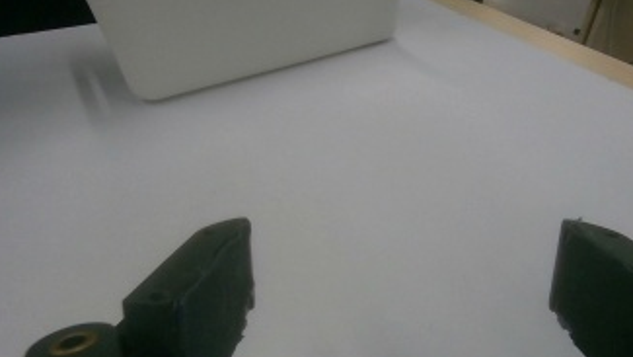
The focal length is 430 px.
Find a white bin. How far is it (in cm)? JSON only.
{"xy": [199, 34], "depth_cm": 32.8}
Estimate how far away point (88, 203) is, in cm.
26.3
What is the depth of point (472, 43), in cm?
44.0
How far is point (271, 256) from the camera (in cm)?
23.5
